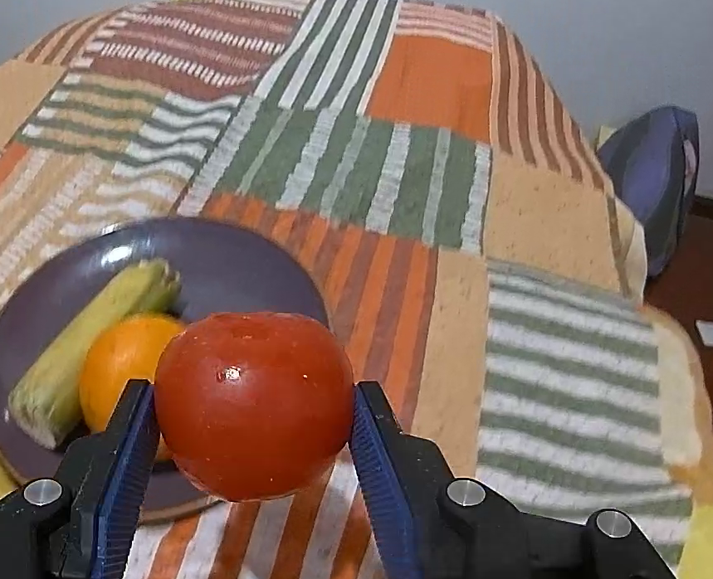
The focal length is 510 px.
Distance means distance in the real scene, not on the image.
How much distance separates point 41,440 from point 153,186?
8.08 inches

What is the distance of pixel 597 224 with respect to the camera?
0.398 meters

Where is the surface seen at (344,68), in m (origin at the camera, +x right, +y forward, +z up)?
(-0.006, 0.469, 0.214)

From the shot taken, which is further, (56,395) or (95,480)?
(56,395)

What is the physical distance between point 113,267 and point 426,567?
0.901 ft

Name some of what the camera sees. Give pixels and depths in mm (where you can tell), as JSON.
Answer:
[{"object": "corn cob", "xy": [77, 357]}, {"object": "plated orange", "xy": [119, 365], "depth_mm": 192}, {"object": "tomato", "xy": [254, 404], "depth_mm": 95}, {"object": "patchwork striped bedspread", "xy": [431, 187], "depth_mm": 382}, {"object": "purple plate", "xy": [256, 261], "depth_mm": 291}]

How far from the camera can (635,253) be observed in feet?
1.430

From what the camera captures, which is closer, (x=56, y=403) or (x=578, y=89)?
(x=56, y=403)

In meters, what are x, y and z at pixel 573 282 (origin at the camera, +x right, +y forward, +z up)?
(0.158, 0.347, 0.004)

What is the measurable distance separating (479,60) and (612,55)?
0.972 metres

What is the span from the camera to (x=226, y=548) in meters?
0.186

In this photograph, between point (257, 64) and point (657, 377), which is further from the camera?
point (257, 64)

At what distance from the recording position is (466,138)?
414 millimetres

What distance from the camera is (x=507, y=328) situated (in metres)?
0.295

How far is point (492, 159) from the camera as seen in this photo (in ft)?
1.328

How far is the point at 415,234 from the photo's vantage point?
0.359 meters

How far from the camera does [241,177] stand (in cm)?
36.5

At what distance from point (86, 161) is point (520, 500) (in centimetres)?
38.5
